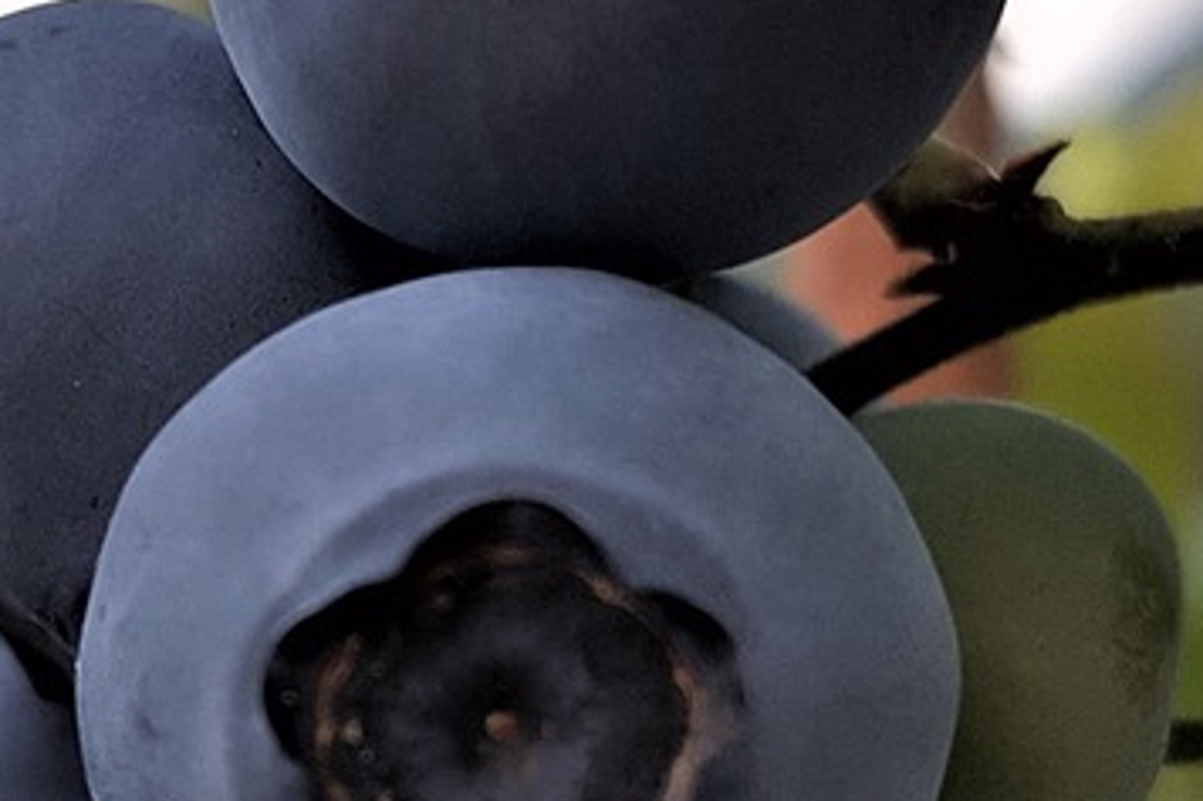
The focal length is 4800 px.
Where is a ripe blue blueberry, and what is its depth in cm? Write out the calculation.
Location: (515, 691)
Opposite edges: (89, 613), (937, 768)
Apparent size = √((937 - 89)² + (768 - 613)²) = 862 px
True size ≈ 1.5 cm
Depth = focal length × true size / apparent size = 4800 × 1.5 / 862 = 8.4 cm
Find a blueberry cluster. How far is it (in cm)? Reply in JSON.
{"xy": [464, 691], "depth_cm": 8.6}
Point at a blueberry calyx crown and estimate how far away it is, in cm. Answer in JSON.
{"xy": [501, 731], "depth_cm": 8.6}
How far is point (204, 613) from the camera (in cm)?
8.6
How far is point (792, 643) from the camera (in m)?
0.09
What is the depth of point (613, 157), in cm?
8.9
